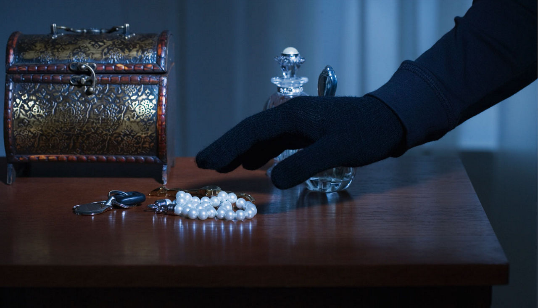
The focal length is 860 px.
[request] Width of the ornate metal chest at (88, 96) greater than 6.4 cm?
[reply] yes
[request] Let me know the depth of the black glove at (311, 134). Use cm. Tell me briefly.
[reply] Looks like 70.3 cm.
[request] what depth is the ornate metal chest at (88, 96) at
Use cm. Tell me briefly.
[reply] Somewhere near 82.4 cm.
